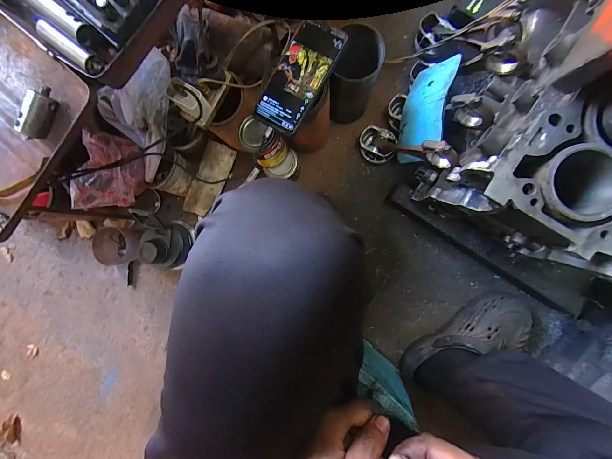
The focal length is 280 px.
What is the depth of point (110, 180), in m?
0.496
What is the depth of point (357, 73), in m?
0.485
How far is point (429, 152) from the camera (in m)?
0.481
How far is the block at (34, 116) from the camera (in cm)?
27.7
